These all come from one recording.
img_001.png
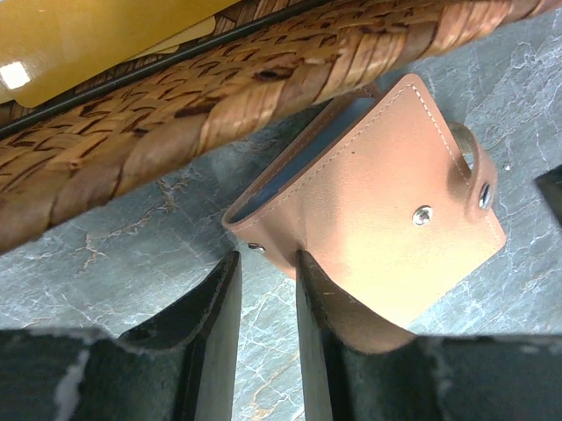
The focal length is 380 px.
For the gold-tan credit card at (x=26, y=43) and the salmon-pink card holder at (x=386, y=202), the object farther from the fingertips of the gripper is the gold-tan credit card.
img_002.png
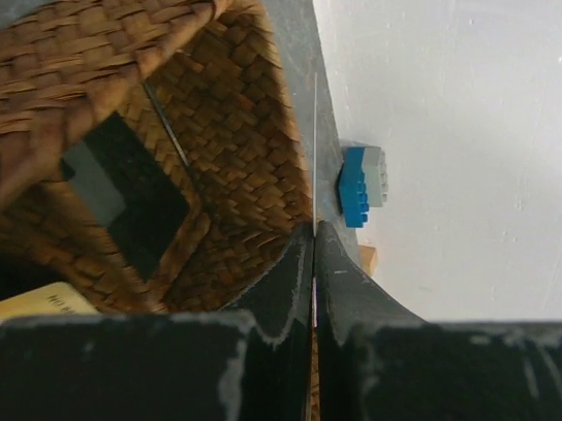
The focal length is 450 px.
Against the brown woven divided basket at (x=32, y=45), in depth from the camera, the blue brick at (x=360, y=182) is farther.
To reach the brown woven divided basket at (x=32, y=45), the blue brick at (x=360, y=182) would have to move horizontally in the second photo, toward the left.
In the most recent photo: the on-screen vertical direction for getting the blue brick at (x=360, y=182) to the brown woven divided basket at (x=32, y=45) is up
